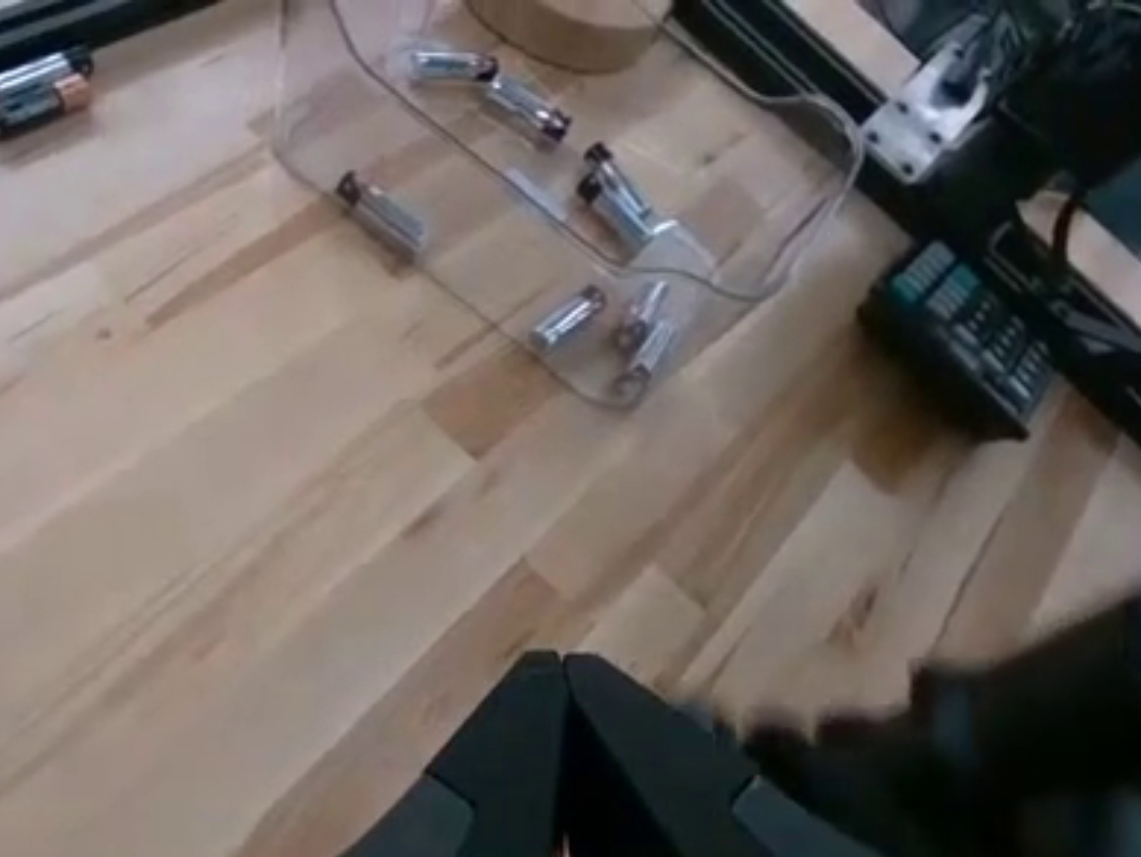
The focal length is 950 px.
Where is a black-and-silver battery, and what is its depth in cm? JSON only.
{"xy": [514, 98], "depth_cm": 53.3}
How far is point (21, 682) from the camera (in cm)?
33.0
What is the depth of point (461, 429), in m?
0.439
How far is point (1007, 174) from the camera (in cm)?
58.5
